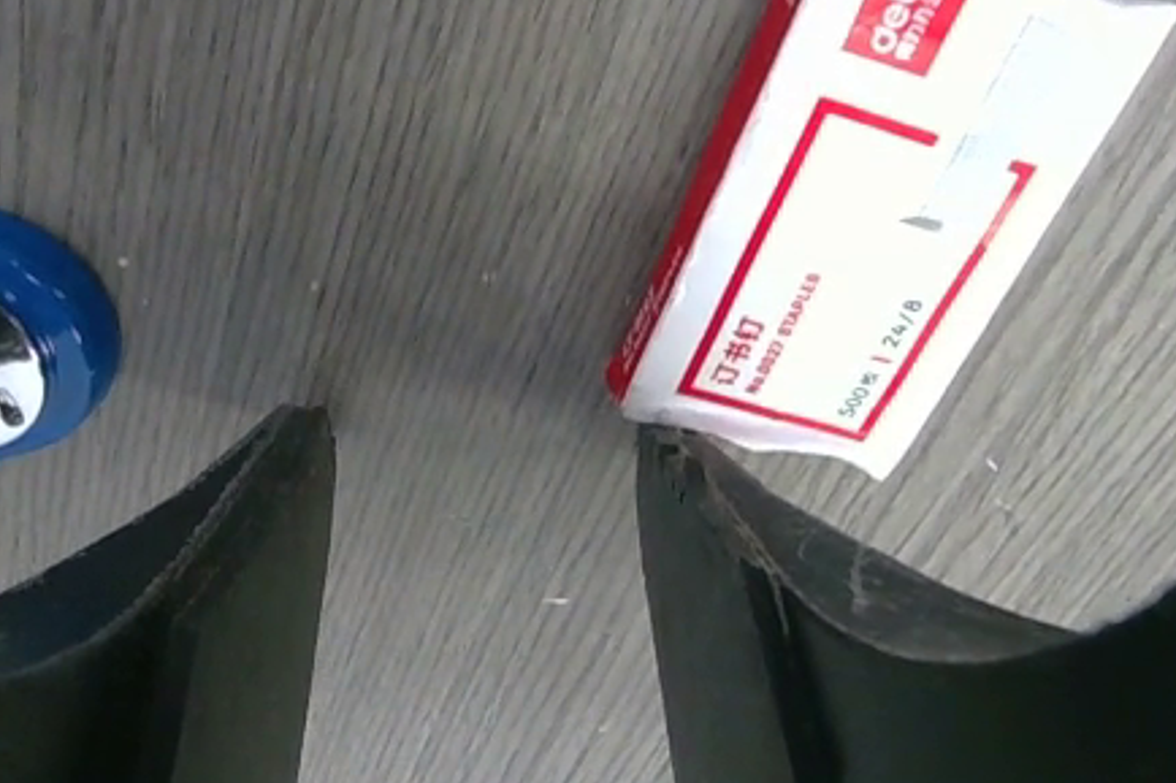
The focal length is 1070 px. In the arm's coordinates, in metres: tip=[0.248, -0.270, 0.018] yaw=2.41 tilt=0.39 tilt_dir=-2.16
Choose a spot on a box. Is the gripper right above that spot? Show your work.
Box: at (938, 69)
Where the gripper would land: (482, 415)
Offset right in the image ≈ 0.050 m
Offset up in the image ≈ 0.055 m
Image right, in the arm's axes = (cos(yaw), sin(yaw)) = (cos(2.41), sin(2.41)) = (-0.744, 0.668)
Image up, in the arm's axes = (-sin(yaw), cos(yaw)) = (-0.668, -0.744)
Move = offset right × image right + offset up × image up = 0.050 × (-0.744, 0.668) + 0.055 × (-0.668, -0.744) = (-0.074, -0.008) m
Goal = tip + move = (0.248, -0.270) + (-0.074, -0.008) = (0.174, -0.278) m
Length of the move = √((-0.074)² + (-0.008)²) = 0.074 m
Lined up (within 0.02 m)? 0.074 ≥ 0.02, so no
